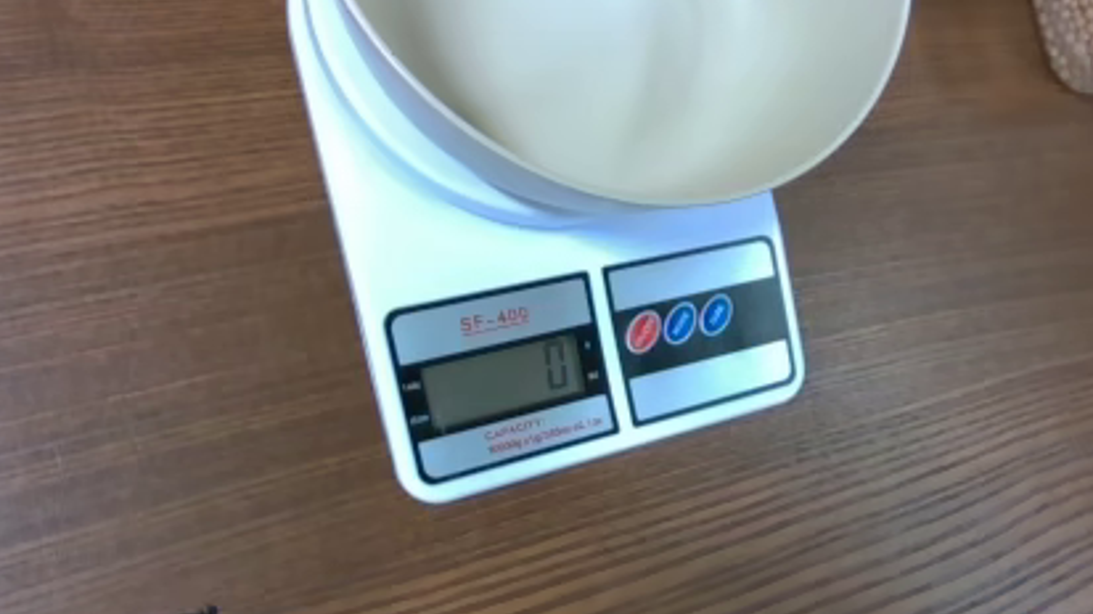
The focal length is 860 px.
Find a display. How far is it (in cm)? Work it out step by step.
Pixel: (496, 385)
Endpoints: (429, 400), (581, 363)
Size in pixels = √((581 − 429)² + (400 − 363)²) = 156 px
True size ≈ 5.0 cm
Depth = focal length × true size / size in pixels = 860 × 5.0 / 156 = 27.6 cm
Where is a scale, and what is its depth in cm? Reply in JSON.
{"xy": [578, 334], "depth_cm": 28.5}
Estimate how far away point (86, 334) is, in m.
0.249
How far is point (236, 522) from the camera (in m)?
0.260
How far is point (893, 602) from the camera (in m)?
0.345
